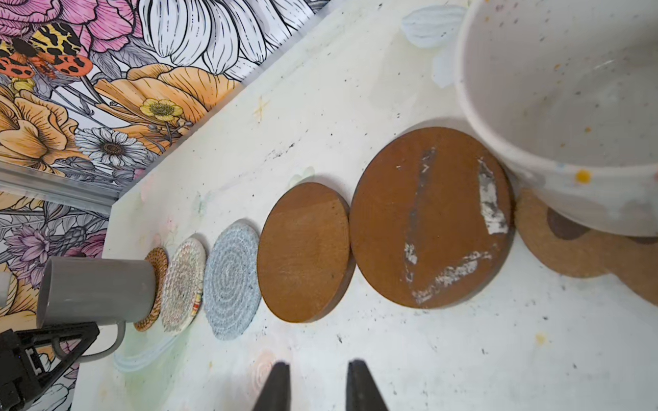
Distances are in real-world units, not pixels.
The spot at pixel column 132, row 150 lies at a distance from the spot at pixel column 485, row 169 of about 25.5 inches.
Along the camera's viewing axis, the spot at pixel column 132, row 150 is 25.2 inches out.
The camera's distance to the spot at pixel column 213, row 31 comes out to 16.4 inches.
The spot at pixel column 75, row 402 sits 23.3 inches from the camera.
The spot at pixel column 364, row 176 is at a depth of 10.2 inches.
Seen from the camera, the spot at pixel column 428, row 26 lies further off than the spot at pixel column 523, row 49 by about 4.9 inches.
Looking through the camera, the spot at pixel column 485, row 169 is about 7.8 inches away.
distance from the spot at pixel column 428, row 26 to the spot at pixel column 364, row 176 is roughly 4.8 inches
